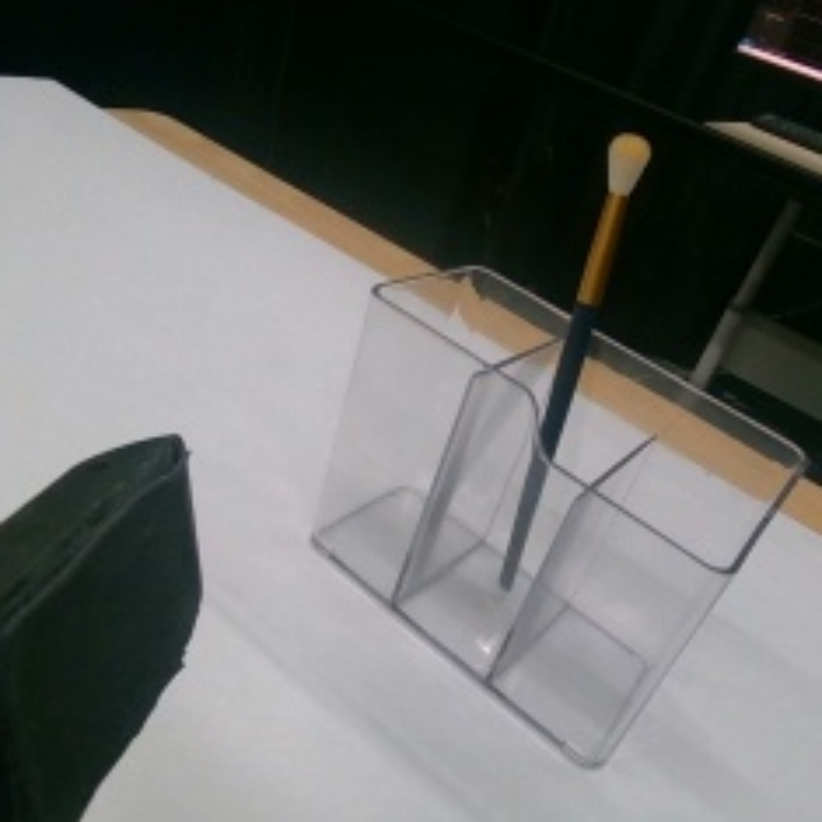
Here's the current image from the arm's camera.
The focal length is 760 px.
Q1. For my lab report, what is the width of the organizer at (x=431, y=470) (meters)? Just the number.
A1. 0.126

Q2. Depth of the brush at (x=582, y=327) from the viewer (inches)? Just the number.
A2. 9.8

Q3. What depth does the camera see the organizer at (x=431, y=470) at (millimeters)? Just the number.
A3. 233

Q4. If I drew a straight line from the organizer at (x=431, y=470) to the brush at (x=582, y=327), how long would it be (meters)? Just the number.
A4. 0.068

